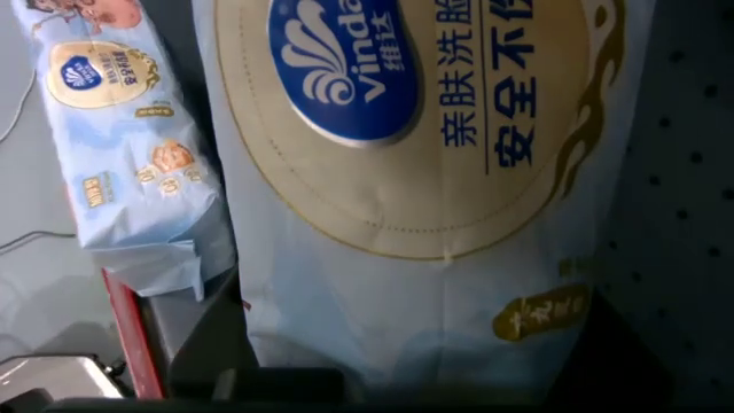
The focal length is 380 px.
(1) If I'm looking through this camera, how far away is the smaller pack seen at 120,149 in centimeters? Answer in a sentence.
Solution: It's about 21.1 centimeters away.
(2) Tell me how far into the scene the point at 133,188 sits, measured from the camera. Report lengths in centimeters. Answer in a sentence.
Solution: It's roughly 19.8 centimeters from the lens.
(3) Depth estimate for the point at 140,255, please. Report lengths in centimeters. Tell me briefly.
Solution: Somewhere near 20.7 centimeters.
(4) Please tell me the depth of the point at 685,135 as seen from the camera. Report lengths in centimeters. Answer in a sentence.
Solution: It's roughly 22.8 centimeters from the lens.
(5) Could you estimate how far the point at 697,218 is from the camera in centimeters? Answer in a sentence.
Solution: The depth is 23.0 centimeters.
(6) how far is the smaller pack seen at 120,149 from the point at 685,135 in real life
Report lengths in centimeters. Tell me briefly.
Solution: About 33.0 centimeters apart.
